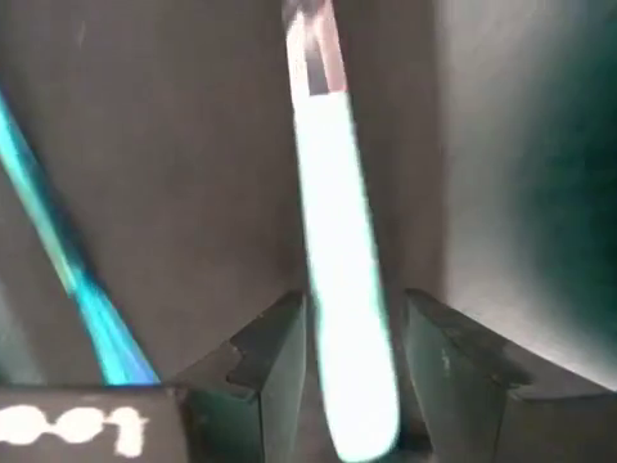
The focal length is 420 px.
> Were the teal utensil @ (x=40, y=211) swapped with the white-handled utensil @ (x=337, y=269), would the teal utensil @ (x=40, y=211) move toward the left side of the frame?
no
> Would a small pan to the right move the teal utensil @ (x=40, y=211) closer to the edge of the picture?
yes
